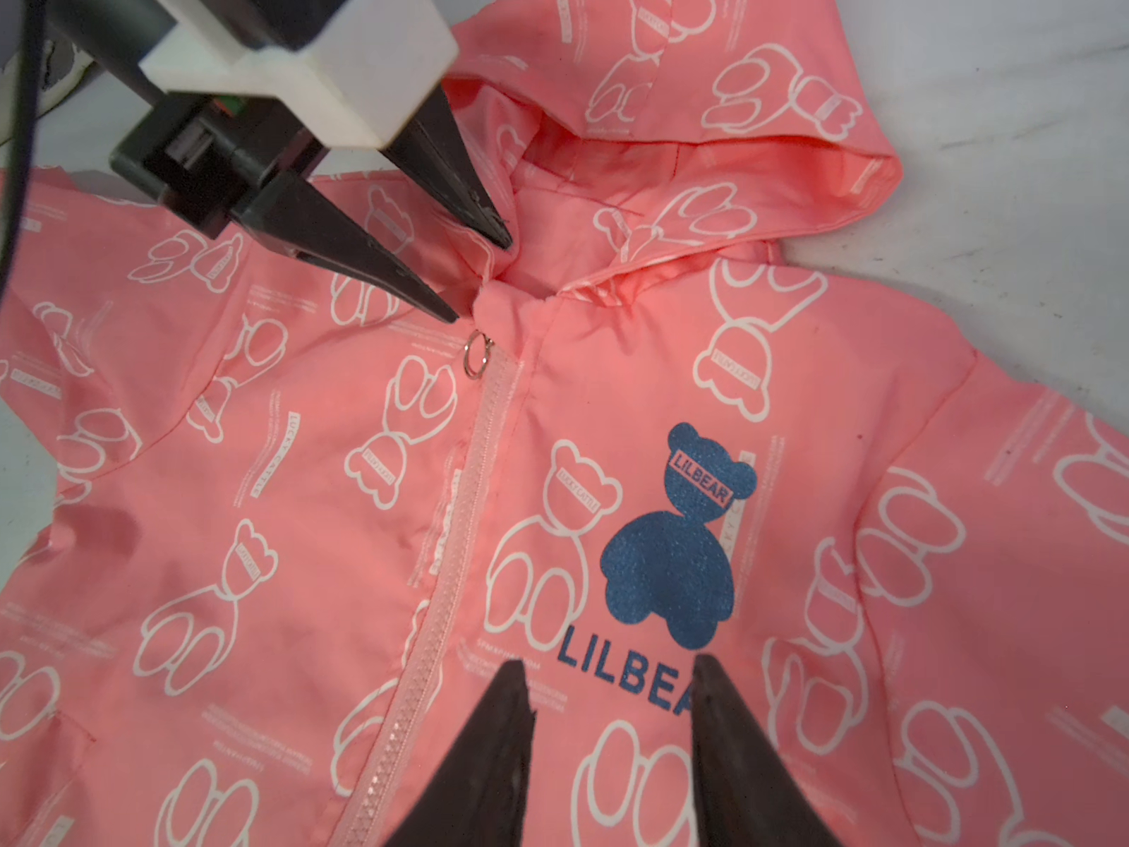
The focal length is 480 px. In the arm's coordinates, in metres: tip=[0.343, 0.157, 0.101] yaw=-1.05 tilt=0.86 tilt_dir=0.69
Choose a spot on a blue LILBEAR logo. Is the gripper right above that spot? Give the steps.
Blue LILBEAR logo: at (674, 542)
Spot straight below the gripper: (647, 662)
Offset right in the picture ≈ 0.011 m
Offset up in the picture ≈ 0.037 m
Picture right, in the arm's axes = (cos(yaw), sin(yaw)) = (cos(-1.05), sin(-1.05)) = (0.498, -0.867)
Picture up, in the arm's axes = (-sin(yaw), cos(yaw)) = (0.867, 0.498)
Move = offset right × picture right + offset up × picture up = 0.011 × (0.498, -0.867) + 0.037 × (0.867, 0.498) = (0.038, 0.009) m
New position = tip + move = (0.343, 0.157) + (0.038, 0.009) = (0.381, 0.166) m
Length of the move = √(0.038² + 0.009²) = 0.039 m
Lined up (within 0.02 m)? 0.039 ≥ 0.02, so no
